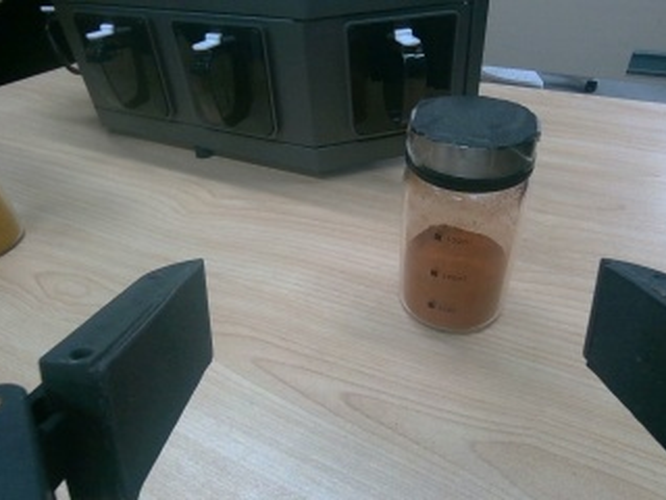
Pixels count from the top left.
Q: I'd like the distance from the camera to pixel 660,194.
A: Looks like 0.347 meters.
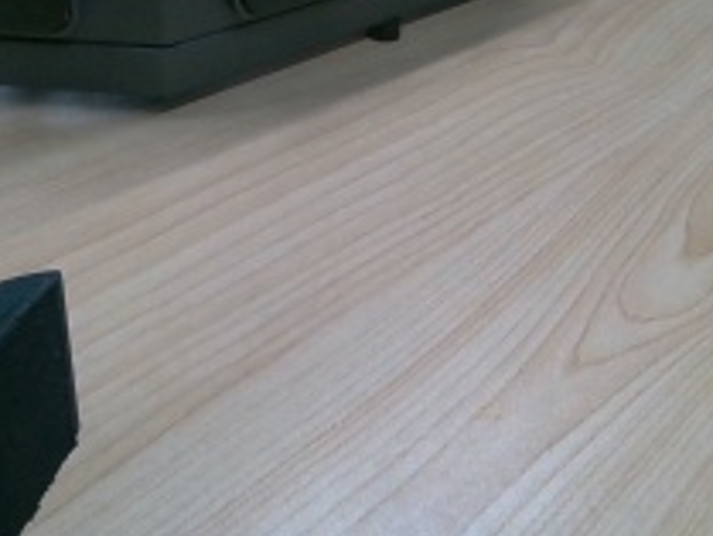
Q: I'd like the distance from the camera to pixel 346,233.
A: Looks like 0.249 meters.
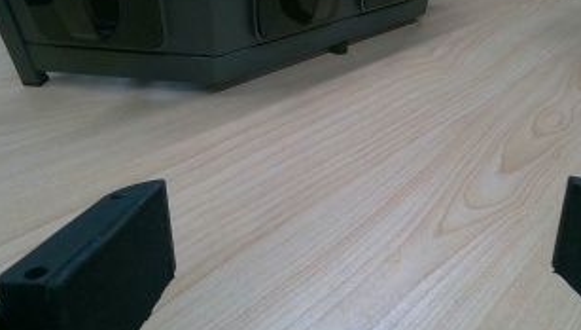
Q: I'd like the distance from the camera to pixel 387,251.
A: Looks like 0.194 meters.
